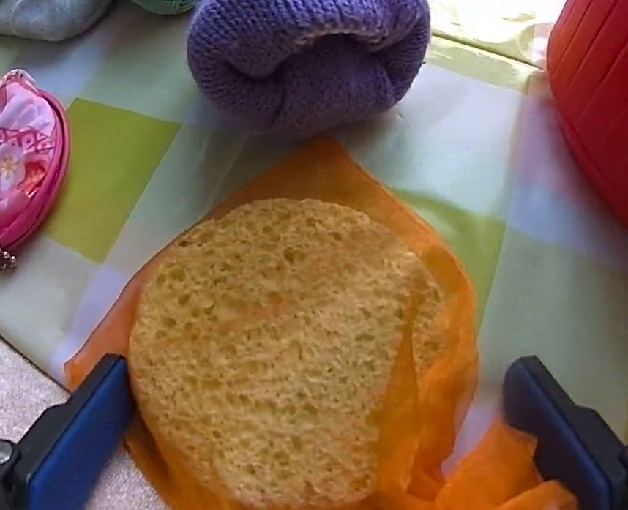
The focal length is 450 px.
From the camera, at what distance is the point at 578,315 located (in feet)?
0.38

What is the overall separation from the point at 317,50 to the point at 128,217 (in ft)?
0.25

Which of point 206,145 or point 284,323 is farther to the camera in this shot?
point 206,145

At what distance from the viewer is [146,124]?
0.15 metres

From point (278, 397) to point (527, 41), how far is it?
164mm

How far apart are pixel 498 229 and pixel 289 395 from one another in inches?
3.05

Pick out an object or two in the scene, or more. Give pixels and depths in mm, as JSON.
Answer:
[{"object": "yellow sponge", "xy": [272, 354], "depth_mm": 101}, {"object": "purple knit roll", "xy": [309, 39], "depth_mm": 96}]

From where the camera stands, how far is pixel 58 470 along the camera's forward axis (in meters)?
0.07

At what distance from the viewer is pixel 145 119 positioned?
0.15 meters

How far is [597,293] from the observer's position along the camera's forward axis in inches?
4.64

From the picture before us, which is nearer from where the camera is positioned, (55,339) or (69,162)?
(55,339)

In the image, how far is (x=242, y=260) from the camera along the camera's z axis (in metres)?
0.11

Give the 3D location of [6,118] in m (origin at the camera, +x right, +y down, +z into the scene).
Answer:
(-0.109, -0.047, 0.127)

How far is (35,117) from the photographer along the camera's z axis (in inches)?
5.11

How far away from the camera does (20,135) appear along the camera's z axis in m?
0.13

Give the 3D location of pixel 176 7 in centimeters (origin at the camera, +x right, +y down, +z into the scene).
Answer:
(-5.7, -10.0, 15.8)

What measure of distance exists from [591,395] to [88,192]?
17.0 centimetres

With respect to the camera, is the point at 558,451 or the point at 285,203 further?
the point at 285,203
